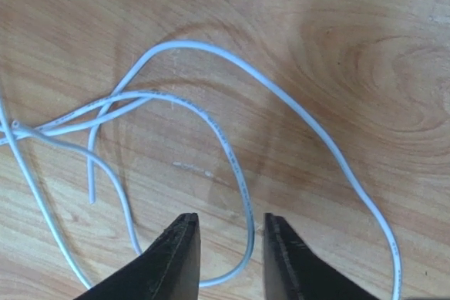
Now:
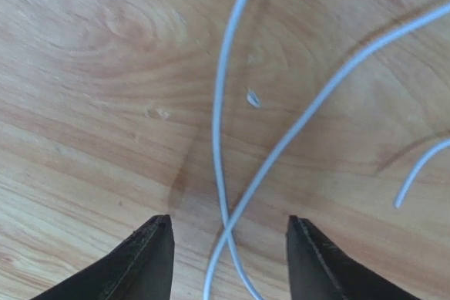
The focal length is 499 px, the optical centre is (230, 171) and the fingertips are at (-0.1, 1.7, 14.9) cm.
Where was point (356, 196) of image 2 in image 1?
out of view
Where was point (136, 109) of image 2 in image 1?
out of view
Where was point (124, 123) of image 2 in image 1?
[445, 199]
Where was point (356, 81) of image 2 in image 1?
out of view
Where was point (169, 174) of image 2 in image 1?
out of view
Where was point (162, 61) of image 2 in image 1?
out of view
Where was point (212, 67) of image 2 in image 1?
out of view
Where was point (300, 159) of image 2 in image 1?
out of view
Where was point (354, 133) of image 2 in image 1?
out of view
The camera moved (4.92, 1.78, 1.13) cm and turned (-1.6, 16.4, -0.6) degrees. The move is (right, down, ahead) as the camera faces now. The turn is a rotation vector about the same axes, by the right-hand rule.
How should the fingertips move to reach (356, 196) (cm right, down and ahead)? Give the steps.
In image 1: out of view, so can't triangulate
Depth ≈ 15.5 cm
Right of the camera = (x - centre x) × depth / focal length = (356 - 230) × 15.5 / 499 = 3.9 cm
Down from the camera = (y - centre y) × depth / focal length = (196 - 171) × 15.5 / 499 = 0.8 cm
From the fingertips = (right, down, depth) - fingertips = (3.9, 0.8, 15.5) - (-0.1, 1.7, 14.9) = (4.0, -0.9, 0.6) cm
Is that point where the fingertips would close? maybe
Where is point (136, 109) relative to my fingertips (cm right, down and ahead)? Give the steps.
In image 1: out of view, so can't triangulate
Depth ≈ 14.0 cm
Right of the camera = (x - centre x) × depth / focal length = (136 - 230) × 14.0 / 499 = -2.6 cm
Down from the camera = (y - centre y) × depth / focal length = (109 - 171) × 14.0 / 499 = -1.7 cm
From the fingertips = (right, down, depth) - fingertips = (-2.6, -1.7, 14.0) - (-0.1, 1.7, 14.9) = (-2.5, -3.4, -0.9) cm
Is that point where the fingertips would close? no
